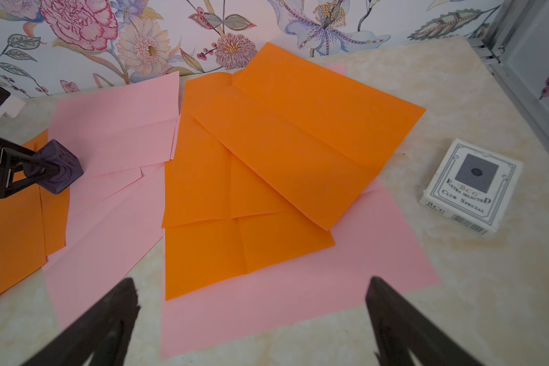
left/right shift for the pink sheet located at (286, 294): right: 3.7cm
finger-to-white printed card box located at (472, 185) gap: 29.5cm
approach-axis distance from fingertips to the pink sheet located at (286, 294): 10.6cm
